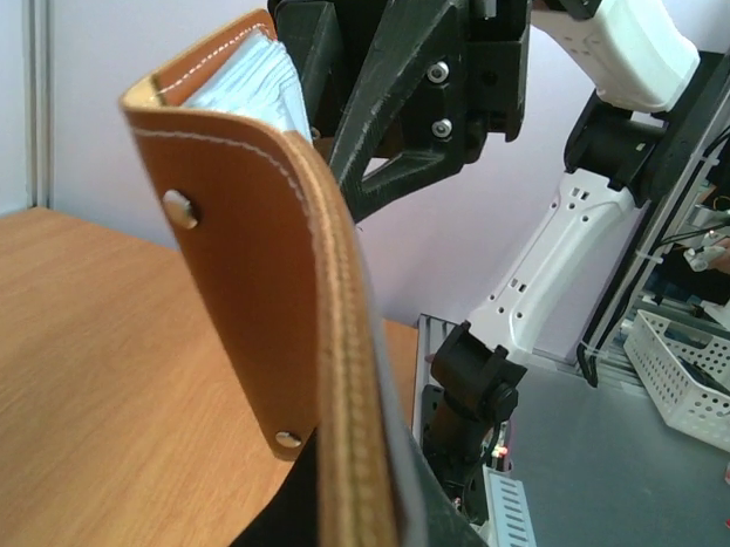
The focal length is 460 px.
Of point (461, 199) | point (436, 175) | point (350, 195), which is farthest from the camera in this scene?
point (461, 199)

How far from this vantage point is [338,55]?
0.17m

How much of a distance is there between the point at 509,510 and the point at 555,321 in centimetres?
39.6

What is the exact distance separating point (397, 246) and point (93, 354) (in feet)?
1.53

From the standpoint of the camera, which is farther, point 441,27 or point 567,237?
point 567,237

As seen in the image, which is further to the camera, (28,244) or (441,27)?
(28,244)

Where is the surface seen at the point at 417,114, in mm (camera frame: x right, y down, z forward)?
(19, -57, 163)

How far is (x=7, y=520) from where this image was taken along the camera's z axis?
335 mm

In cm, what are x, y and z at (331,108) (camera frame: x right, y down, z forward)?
(-1.3, -6.3, 17.4)

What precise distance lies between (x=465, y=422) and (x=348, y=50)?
0.40m

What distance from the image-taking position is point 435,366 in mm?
484

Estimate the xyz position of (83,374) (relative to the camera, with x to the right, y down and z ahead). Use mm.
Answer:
(-300, 107, 480)

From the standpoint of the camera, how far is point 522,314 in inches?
17.44

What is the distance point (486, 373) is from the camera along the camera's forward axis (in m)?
0.45

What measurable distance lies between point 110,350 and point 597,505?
1.902 feet

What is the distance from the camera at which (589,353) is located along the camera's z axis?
0.78 m

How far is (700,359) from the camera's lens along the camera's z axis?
88.4 cm

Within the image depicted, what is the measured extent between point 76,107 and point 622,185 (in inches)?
32.17

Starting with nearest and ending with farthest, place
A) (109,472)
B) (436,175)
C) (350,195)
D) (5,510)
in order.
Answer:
1. (350,195)
2. (436,175)
3. (5,510)
4. (109,472)

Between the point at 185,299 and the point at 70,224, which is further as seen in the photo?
the point at 70,224

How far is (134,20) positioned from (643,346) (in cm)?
101.1

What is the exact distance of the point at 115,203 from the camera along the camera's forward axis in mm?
807

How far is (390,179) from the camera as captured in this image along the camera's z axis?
0.15 m
